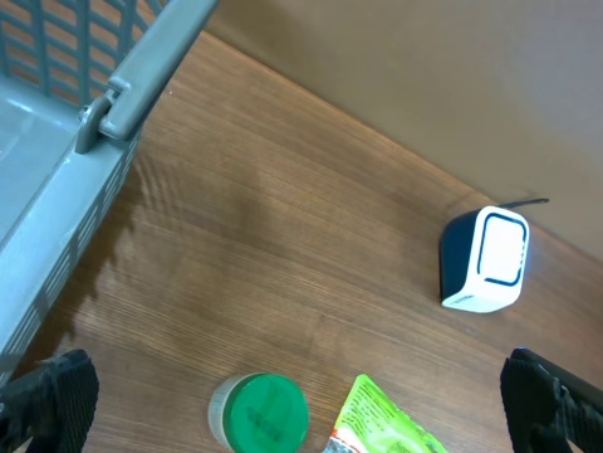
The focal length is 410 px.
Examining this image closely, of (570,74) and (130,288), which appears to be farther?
(570,74)

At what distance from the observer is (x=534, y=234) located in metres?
0.651

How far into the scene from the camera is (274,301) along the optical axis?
1.443 ft

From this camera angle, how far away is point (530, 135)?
516 mm

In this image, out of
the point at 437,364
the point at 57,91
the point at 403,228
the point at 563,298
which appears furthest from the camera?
the point at 563,298

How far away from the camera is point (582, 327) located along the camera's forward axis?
2.047ft

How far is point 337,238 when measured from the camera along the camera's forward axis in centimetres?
49.9

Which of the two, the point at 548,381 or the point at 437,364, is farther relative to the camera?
the point at 437,364

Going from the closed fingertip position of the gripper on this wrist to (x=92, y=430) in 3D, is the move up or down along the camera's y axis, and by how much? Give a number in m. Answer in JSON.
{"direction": "down", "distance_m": 0.137}

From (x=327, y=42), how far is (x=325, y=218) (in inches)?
8.30

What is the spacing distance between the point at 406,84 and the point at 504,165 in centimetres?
19.4

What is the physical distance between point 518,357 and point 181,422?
0.350 meters

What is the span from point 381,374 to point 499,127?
1.116ft

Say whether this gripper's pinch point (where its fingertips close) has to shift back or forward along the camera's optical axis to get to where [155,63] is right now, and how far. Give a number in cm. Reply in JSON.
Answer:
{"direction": "forward", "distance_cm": 5.4}

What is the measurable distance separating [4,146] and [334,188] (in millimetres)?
350

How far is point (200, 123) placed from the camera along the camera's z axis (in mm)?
476

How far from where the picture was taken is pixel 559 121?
1.589 feet

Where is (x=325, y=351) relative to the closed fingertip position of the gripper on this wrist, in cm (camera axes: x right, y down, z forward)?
(2.8, 10.2, 34.9)

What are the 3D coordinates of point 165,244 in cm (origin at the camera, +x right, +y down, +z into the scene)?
(-13.8, 1.9, 41.3)

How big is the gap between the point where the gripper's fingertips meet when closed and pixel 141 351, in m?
0.323

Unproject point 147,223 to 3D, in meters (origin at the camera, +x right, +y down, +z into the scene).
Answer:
(-0.156, -0.003, 0.413)

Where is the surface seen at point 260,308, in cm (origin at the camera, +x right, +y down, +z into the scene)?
(-4.3, 8.7, 43.1)

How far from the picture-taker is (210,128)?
478mm

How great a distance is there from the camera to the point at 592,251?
685mm

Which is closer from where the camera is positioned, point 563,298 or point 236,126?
point 236,126

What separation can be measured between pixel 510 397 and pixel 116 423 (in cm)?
35.2

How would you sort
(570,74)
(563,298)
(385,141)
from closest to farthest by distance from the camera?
1. (570,74)
2. (385,141)
3. (563,298)
